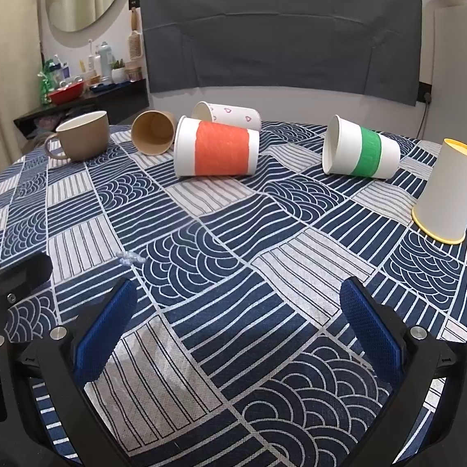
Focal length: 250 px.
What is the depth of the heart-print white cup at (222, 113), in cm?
37.5
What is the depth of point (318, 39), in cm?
74.0
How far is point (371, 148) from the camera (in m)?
0.255
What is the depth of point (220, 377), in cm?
11.6
